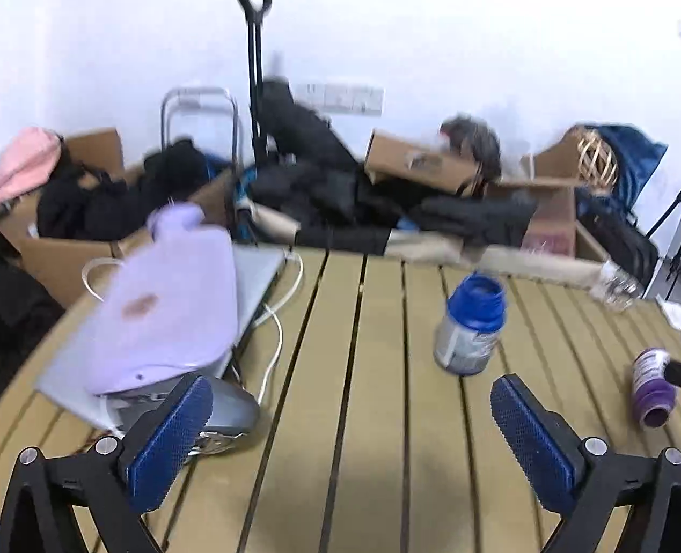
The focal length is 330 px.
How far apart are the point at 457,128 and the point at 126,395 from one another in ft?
2.71

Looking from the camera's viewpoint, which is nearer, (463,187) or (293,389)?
(293,389)

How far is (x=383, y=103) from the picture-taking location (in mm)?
850

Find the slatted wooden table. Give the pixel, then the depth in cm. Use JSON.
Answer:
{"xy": [353, 475], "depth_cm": 23.0}

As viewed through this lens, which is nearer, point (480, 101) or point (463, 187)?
point (463, 187)

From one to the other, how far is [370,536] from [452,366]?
18.7cm

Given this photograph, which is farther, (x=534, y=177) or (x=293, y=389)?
(x=534, y=177)

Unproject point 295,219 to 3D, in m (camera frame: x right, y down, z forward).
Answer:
(-0.084, -0.108, 0.609)

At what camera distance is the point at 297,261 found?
19.09 inches

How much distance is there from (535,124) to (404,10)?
50.1 cm

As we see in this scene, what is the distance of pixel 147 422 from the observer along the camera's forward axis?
0.251 feet

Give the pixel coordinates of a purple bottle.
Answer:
[651,386]

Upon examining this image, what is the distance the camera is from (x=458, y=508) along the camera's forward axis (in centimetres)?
20.2

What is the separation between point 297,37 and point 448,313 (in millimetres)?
887

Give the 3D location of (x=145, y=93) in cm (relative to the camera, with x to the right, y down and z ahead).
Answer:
(-68.0, -63.2, 86.5)

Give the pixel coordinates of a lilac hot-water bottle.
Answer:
[165, 309]

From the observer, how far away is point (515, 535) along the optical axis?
0.17 m

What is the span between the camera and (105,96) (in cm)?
86.2

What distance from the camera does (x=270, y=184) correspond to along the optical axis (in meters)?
0.60

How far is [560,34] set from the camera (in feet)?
2.02

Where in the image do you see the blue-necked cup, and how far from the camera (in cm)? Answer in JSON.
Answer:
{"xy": [471, 327], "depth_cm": 28.7}
